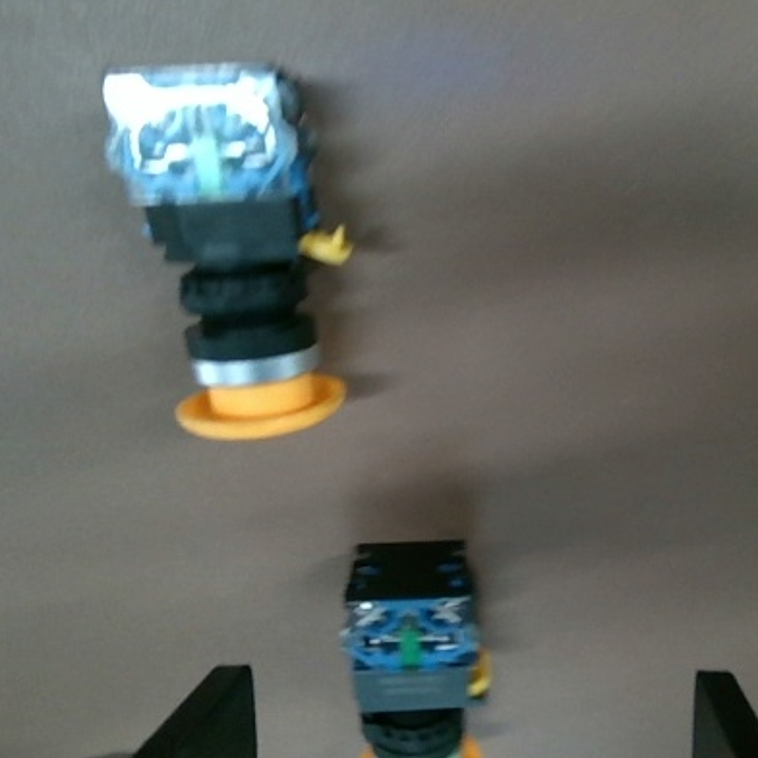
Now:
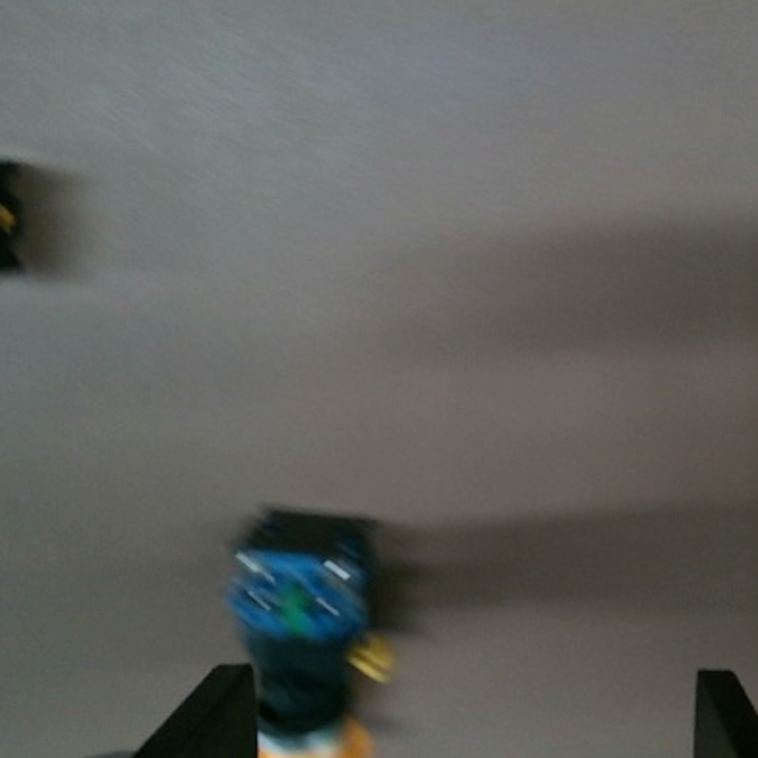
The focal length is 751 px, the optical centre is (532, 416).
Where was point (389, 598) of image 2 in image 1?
[321, 189]
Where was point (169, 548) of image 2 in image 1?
[23, 158]
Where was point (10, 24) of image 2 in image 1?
out of view
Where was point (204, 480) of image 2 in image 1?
[46, 45]
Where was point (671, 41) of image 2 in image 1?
out of view
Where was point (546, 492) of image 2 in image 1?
[494, 1]
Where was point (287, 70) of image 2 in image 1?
out of view
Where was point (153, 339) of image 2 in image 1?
out of view
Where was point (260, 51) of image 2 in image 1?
out of view
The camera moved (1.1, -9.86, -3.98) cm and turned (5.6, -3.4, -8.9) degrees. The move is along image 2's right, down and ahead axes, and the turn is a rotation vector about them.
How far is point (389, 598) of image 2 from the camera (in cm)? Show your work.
Same point in image 1: (321, 189)
Lens distortion: small
Without the rotation = (321, 189) rotated by (-5.6, 3.4, 8.9) degrees = (403, 244)
Disparity in y = 244 − 598 = -354 px
Pixels from centre = 244 − 416 = -172 px
Depth = (focal length × move down − pixels from centre × move ahead) ÷ disparity = (751 × (-9.86) − (-172) × (-3.98)) ÷ (-354) = (-7404.86 − 684.56) ÷ (-354) = -8089.42 ÷ (-354) = 22.9 cm
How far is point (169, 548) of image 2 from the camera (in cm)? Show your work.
Same point in image 1: (23, 158)
Lens distortion: too large to triangulate
Depth by eye ≈ 22.3 cm
